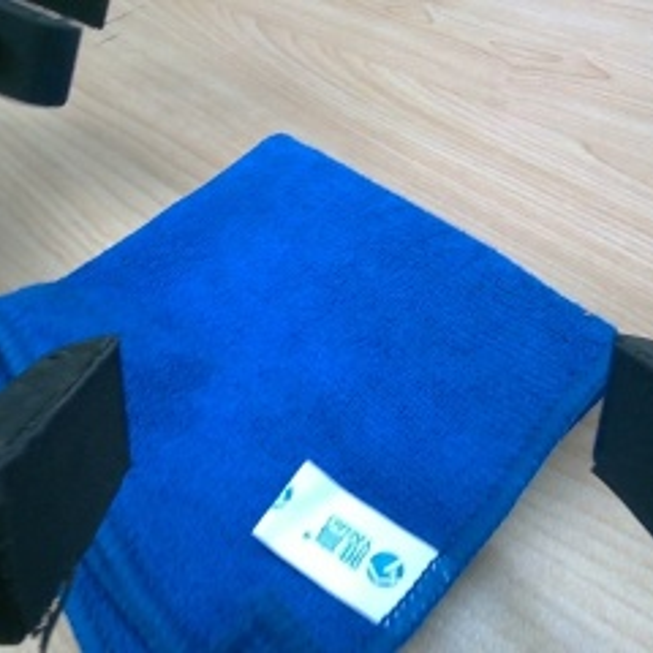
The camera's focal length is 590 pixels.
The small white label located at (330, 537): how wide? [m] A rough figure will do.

About 0.02 m.

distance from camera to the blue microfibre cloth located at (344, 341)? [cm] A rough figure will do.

It's roughly 17 cm from the lens.

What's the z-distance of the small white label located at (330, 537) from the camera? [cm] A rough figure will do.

Close to 13 cm.

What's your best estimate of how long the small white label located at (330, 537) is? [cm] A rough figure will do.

That's around 3 cm.

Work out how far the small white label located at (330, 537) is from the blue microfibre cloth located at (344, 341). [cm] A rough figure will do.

About 6 cm apart.

